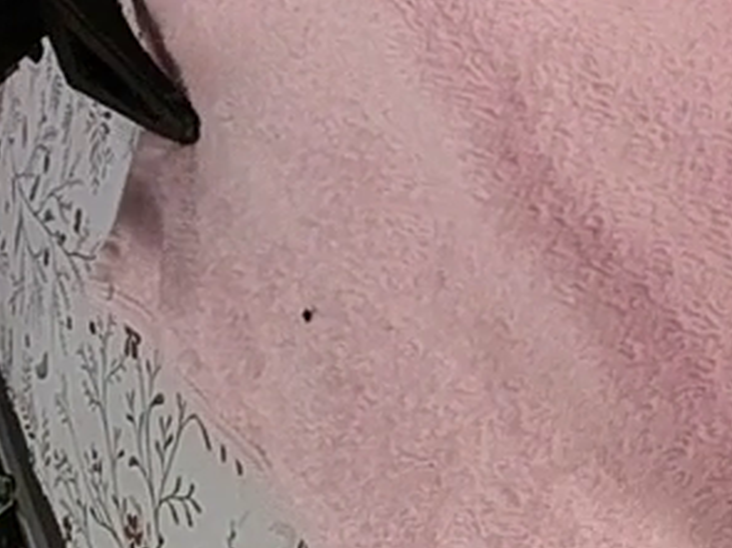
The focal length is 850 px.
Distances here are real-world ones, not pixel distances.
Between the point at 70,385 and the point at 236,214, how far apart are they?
0.649 feet

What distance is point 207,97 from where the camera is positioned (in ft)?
0.81

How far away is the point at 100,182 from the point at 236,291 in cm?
17.3

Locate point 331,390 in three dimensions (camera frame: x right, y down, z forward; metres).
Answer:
(-0.008, 0.026, 0.190)

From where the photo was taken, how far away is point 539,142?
14.2 cm

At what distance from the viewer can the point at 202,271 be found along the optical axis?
9.64 inches

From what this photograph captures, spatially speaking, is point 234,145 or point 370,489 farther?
point 234,145

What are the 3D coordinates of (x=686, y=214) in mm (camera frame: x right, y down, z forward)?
(46, -9, 117)

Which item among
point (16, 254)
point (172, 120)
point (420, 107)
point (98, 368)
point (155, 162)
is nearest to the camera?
point (420, 107)

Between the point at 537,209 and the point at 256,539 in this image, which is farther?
the point at 256,539

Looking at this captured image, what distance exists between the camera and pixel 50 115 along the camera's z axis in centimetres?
45.7

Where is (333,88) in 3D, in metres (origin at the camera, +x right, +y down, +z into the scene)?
(-0.008, -0.043, 0.195)

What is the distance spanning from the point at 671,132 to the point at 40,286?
395 mm

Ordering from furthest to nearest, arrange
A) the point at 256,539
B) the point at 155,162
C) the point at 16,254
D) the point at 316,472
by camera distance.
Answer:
1. the point at 16,254
2. the point at 155,162
3. the point at 256,539
4. the point at 316,472

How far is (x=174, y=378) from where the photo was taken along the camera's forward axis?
0.939 ft

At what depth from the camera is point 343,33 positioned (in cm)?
18.9

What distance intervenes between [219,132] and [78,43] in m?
0.07

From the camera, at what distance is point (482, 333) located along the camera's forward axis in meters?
0.15

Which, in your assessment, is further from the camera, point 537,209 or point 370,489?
point 370,489

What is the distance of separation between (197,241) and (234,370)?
0.149 ft

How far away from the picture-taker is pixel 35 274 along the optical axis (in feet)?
1.50

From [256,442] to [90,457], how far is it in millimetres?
174

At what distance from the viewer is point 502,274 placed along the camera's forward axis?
149mm
